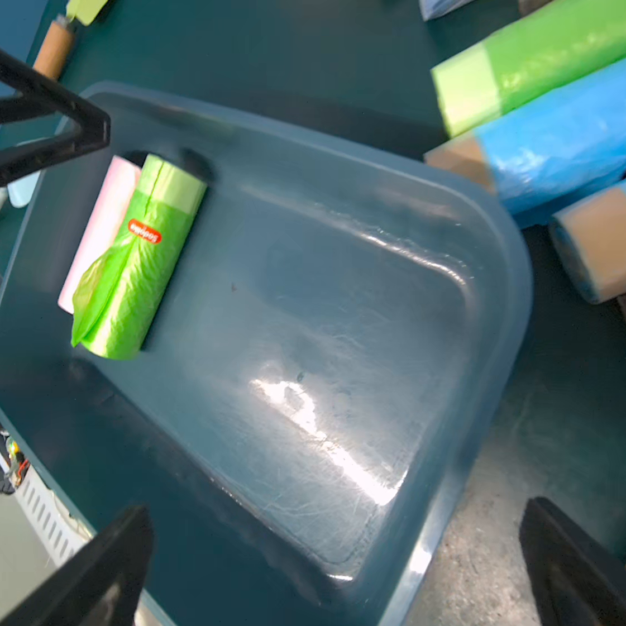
| est. length of the green roll at x=125, y=280 (mm) | 144 |
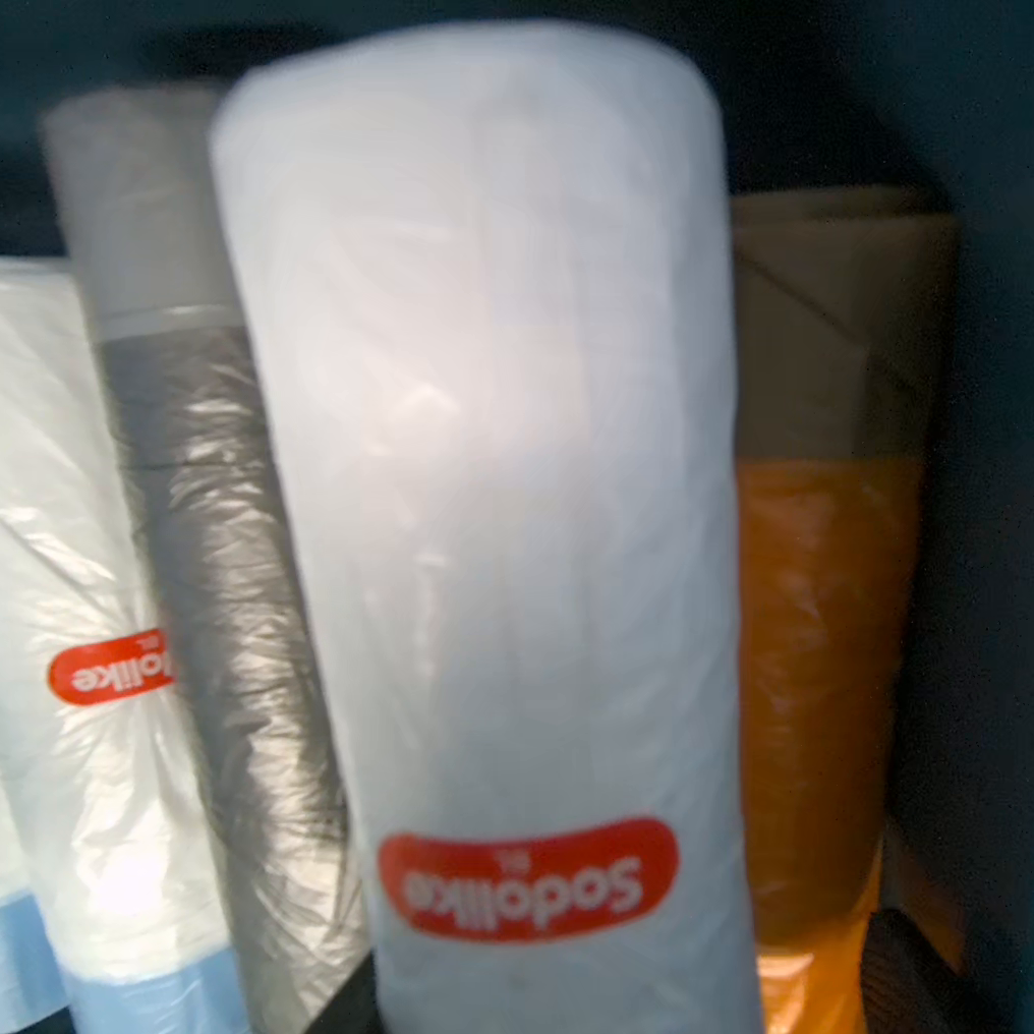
| est. length of the red oval label at x=592, y=879 (mm) | 27 |
